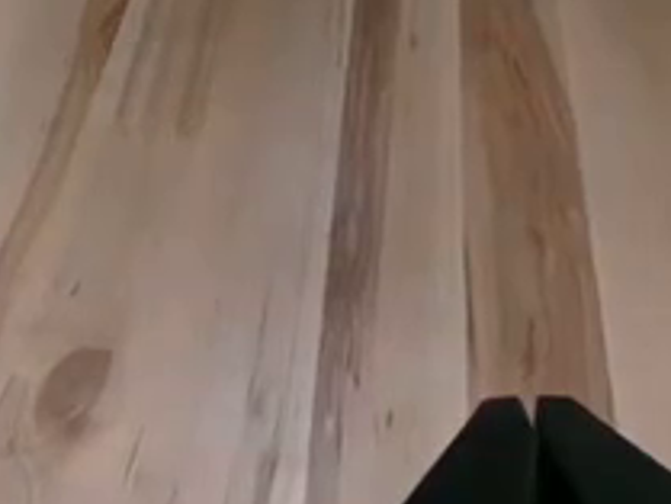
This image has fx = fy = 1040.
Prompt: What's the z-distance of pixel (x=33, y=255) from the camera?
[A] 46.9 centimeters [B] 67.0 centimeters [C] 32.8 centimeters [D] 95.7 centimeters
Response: [C] 32.8 centimeters

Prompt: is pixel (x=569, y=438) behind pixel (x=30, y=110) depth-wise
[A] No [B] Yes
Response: [A] No

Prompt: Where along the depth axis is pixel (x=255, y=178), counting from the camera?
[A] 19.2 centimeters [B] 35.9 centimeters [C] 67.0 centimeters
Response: [B] 35.9 centimeters

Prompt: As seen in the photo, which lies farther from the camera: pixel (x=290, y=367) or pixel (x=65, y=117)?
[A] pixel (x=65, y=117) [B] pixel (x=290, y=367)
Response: [A] pixel (x=65, y=117)

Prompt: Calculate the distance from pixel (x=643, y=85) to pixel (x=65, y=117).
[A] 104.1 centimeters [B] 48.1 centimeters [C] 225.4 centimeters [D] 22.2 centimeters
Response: [D] 22.2 centimeters

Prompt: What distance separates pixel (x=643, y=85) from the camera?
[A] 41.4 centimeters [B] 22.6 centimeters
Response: [A] 41.4 centimeters

